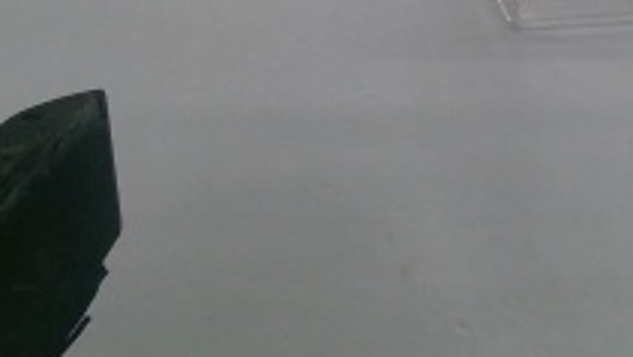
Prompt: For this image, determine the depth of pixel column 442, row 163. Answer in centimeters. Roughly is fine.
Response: 18 cm

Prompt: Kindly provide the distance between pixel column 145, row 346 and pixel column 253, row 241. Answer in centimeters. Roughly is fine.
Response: 3 cm

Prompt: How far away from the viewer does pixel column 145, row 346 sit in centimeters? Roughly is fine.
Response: 15 cm

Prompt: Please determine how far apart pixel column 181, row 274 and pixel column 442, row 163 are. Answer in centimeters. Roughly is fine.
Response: 8 cm

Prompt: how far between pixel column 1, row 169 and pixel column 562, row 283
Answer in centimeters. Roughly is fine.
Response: 13 cm

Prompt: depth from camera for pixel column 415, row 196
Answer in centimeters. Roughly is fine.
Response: 17 cm

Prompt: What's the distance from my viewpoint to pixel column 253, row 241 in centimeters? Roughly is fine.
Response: 16 cm

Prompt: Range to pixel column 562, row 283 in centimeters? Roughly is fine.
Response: 16 cm

